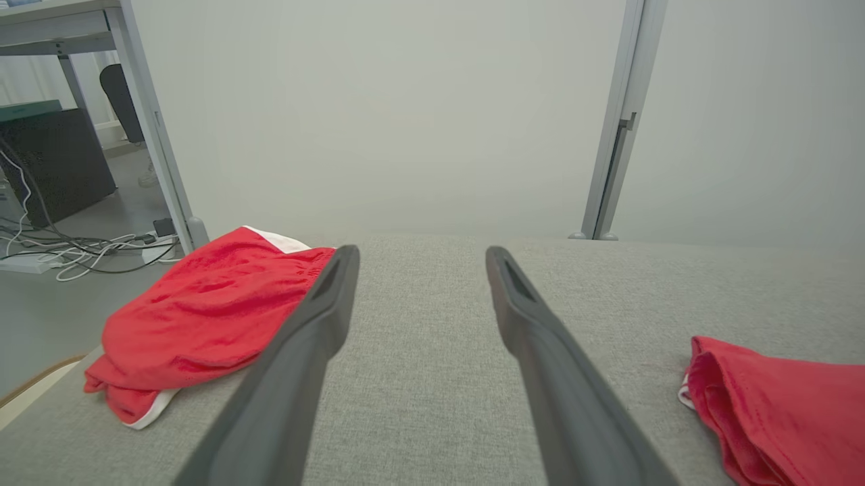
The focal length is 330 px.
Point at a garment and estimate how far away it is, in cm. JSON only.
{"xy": [199, 325], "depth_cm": 26.0}
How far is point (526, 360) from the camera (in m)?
0.073
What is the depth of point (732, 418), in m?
0.187
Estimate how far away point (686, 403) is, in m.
0.216
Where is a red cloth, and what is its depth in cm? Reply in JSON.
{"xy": [779, 406], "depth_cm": 17.3}
